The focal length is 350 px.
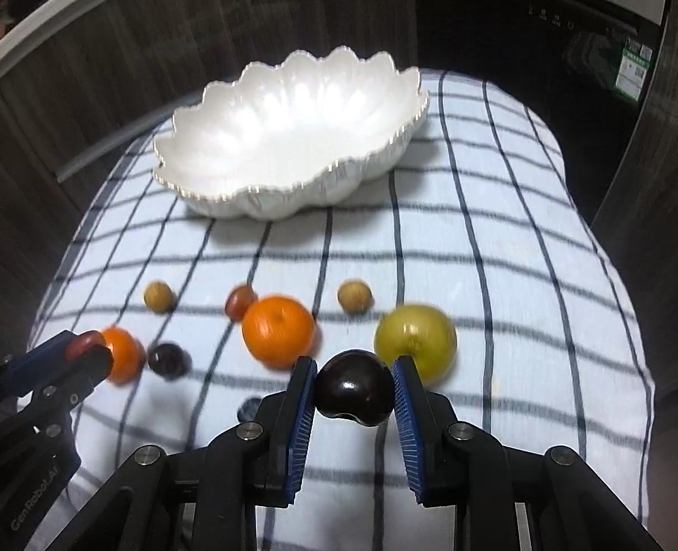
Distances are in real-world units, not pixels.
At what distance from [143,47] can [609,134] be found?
35.06 inches

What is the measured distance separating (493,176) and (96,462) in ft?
1.407

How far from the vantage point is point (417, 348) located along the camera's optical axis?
17.7 cm

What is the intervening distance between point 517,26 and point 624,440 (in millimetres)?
617

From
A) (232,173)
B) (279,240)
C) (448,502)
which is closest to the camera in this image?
(448,502)

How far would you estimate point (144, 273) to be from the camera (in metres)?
0.299

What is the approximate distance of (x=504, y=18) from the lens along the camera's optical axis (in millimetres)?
436

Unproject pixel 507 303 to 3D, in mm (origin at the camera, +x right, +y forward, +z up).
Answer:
(117, 221, -20)

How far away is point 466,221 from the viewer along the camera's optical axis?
0.889 feet

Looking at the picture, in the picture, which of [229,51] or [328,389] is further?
[229,51]

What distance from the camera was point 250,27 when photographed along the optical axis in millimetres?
605

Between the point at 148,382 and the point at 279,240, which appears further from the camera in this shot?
the point at 279,240

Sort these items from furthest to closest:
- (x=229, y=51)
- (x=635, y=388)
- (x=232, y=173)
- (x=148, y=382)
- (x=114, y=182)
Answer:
(x=229, y=51)
(x=114, y=182)
(x=232, y=173)
(x=148, y=382)
(x=635, y=388)

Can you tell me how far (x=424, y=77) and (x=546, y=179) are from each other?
0.255 m

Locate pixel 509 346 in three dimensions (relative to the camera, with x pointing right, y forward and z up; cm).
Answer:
(11.1, 20.4, -4.7)

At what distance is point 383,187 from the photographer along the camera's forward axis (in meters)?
0.313

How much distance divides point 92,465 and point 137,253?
21.3cm

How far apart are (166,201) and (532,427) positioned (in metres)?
0.405

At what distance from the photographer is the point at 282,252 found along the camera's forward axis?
287 millimetres

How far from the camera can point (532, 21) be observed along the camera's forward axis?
38.3cm

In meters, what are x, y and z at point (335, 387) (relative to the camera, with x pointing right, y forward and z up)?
(-0.001, 0.108, -0.036)

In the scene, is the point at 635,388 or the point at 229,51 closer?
the point at 635,388

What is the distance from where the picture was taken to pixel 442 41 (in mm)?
637
